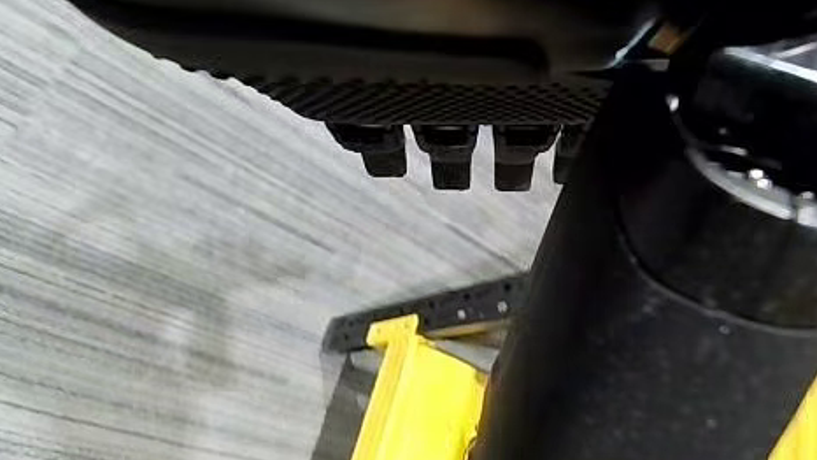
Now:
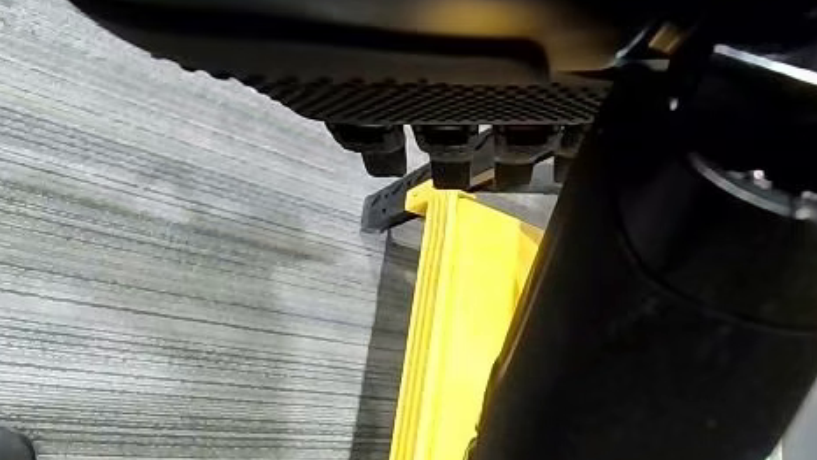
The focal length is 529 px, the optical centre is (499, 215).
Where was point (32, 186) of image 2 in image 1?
[0, 285]
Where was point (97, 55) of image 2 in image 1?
[98, 166]
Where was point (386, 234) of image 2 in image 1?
[345, 357]
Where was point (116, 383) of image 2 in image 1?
out of view
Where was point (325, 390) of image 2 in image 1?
out of view
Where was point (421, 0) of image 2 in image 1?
on the gripper
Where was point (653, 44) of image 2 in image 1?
on the gripper
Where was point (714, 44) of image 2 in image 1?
on the gripper
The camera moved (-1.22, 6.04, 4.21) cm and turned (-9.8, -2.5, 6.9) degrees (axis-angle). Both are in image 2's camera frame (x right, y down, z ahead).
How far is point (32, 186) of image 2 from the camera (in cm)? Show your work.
In image 1: (0, 285)
Lens distortion: small
Corrected for the turn = (0, 285) rotated by (9.8, 2.5, -6.9) degrees = (56, 248)
Parallax in y = 248 - 186 = 62 px
Pixels from centre = 248 - 215 = 33 px
Depth = (focal length · move down - pixels from centre · move ahead) / parallax = (529 · 6.04 - 33 · 4.21) / 62 = (3195.16 - 138.93) / 62 = 3056.23 / 62 = 49.3 cm
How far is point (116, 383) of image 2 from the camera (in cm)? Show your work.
In image 1: out of view, so can't triangulate
Depth by eye ≈ 50.1 cm
